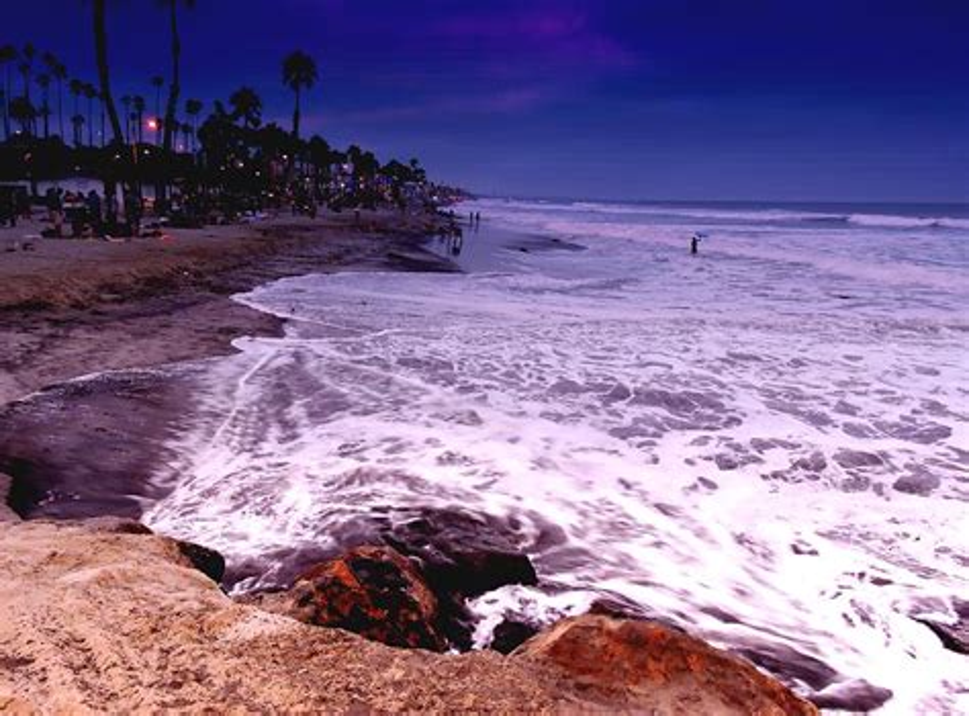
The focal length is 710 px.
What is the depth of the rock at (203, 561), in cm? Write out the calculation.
Opposite edges: (175, 540), (224, 576)
Actual span: about 38.1 cm
Span in pixels = sqrt((224 - 175)^2 + (576 - 540)^2) = 61 px
Depth = focal length * actual span / span in pixels = 710 * 38.1 / 61 = 443.5 cm
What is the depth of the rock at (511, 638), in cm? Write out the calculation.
Opposite edges: (491, 648), (527, 622)
Actual span: about 28.6 cm
Span in pixels = sqrt((527 - 491)^2 + (648 - 622)^2) = 44 px
Depth = focal length * actual span / span in pixels = 710 * 28.6 / 44 = 461.5 cm
